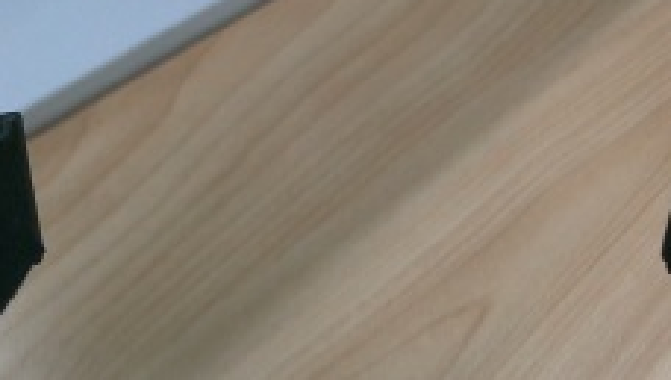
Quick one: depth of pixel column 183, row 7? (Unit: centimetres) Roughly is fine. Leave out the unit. 23
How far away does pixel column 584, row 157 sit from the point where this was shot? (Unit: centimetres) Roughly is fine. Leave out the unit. 22
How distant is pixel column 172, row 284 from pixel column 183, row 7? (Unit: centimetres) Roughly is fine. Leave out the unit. 10
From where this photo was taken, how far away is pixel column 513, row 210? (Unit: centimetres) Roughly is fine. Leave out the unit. 21
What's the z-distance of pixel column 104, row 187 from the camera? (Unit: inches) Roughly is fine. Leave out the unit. 8
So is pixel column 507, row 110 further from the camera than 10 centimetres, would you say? Yes.
